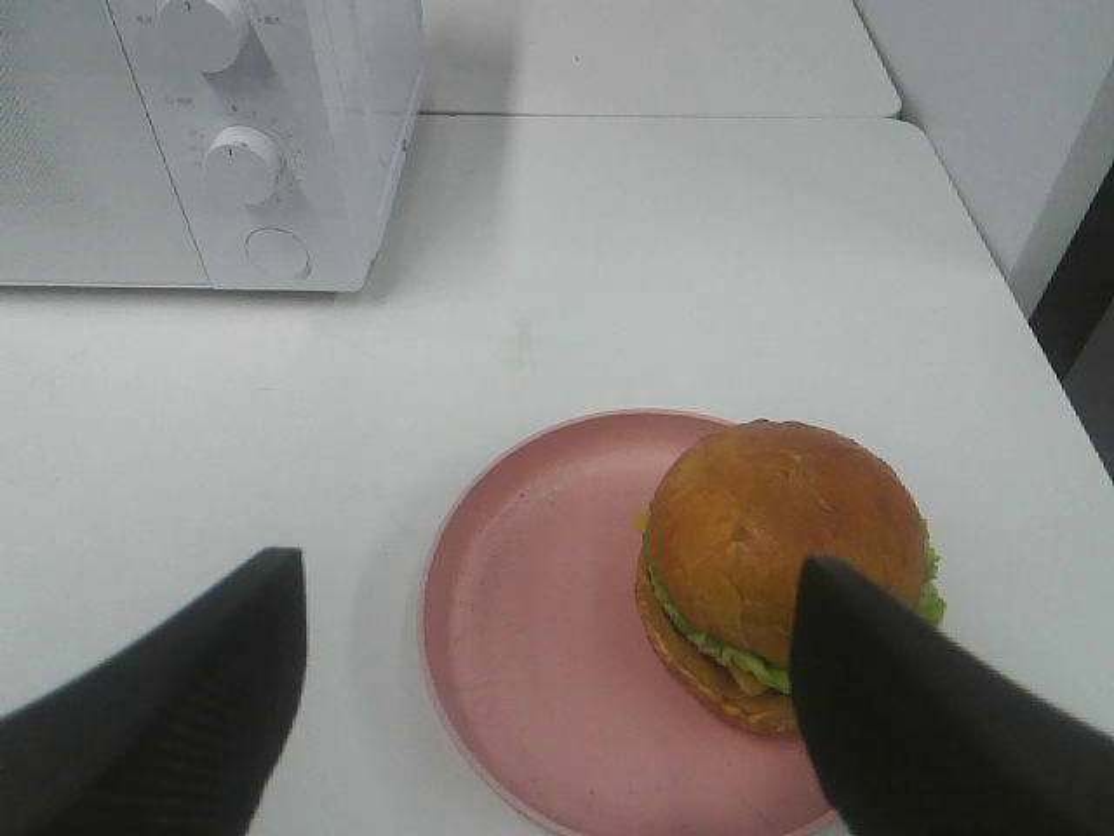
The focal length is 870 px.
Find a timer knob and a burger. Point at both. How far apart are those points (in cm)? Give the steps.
Timer knob: at (241, 166), depth ≈ 44.8 cm
Burger: at (763, 495), depth ≈ 31.8 cm
Difference across the image ≈ 28.2 cm
Depth difference = 44.8 - 31.8 = 13.0 cm
Total distance = √(difference across the image² + depth difference²) = √(28.2² + 13.0²) = 31.1 cm
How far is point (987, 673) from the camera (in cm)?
8.9
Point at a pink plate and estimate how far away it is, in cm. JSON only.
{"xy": [554, 695], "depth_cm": 36.3}
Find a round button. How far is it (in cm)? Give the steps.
Pixel: (202, 33)
Opposite edges: (161, 36), (246, 36)
Span in the image = 246 - 161 = 85 px
Actual span ≈ 3.8 cm
Depth = focal length × actual span / span in the image = 870 × 3.8 / 85 = 38.9 cm
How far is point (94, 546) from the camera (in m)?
0.421
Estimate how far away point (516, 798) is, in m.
0.326
